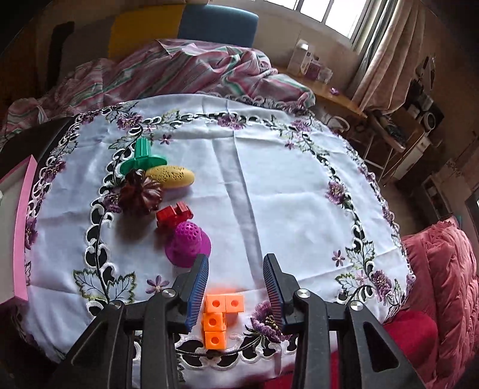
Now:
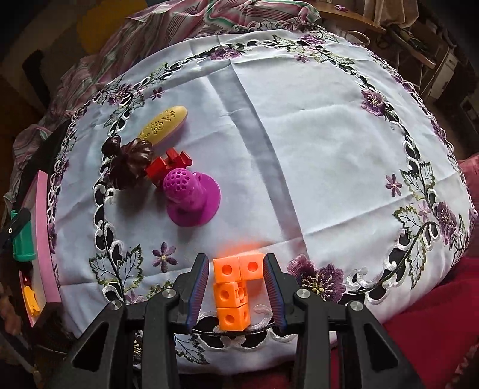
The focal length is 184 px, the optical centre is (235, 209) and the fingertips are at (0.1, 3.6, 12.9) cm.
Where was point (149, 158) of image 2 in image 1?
[160, 197]
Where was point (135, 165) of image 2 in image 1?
[149, 200]
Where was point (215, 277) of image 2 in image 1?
[206, 308]
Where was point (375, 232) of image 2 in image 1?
[319, 290]
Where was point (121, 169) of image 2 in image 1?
[133, 199]
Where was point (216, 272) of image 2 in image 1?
[207, 304]
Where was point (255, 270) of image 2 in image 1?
[236, 305]
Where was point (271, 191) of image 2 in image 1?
[249, 253]
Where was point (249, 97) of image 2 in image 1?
[243, 173]
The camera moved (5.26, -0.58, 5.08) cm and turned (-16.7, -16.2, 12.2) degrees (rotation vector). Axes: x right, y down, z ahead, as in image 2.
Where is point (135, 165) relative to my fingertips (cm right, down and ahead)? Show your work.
In image 1: (149, 200)
Lens distortion: too large to triangulate
Estimated depth ≈ 16.8 cm
Right of the camera ≈ -10.4 cm
Down from the camera ≈ -4.6 cm
From the fingertips = (right, down, depth) - fingertips = (-10.4, -4.6, 16.8) - (0.1, 3.6, 12.9) = (-10.5, -8.2, 3.9) cm
Is that point where the fingertips would close? no
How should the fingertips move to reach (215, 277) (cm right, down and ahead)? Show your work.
In image 1: (206, 308)
Lens distortion: large, but it mostly cancels out here
Corrected for the turn = (206, 308) rotated by (16.7, 16.2, -12.2) degrees = (273, 246)
Shift in x = 273 - 215 = 58 px
Pixels from centre = 273 - 235 = 38 px
Depth = (focal length * move right - pixels from centre * move ahead) / shift = (184 * 5.26 - 38 * 5.08) / 58 = (967.84 - 193.04) / 58 = 774.8 / 58 = 13.4 cm
Right of the camera ≈ -1.5 cm
Down from the camera ≈ 5.2 cm
From the fingertips = (right, down, depth) - fingertips = (-1.5, 5.2, 13.4) - (0.1, 3.6, 12.9) = (-1.6, 1.6, 0.5) cm
Is that point where the fingertips would close? maybe
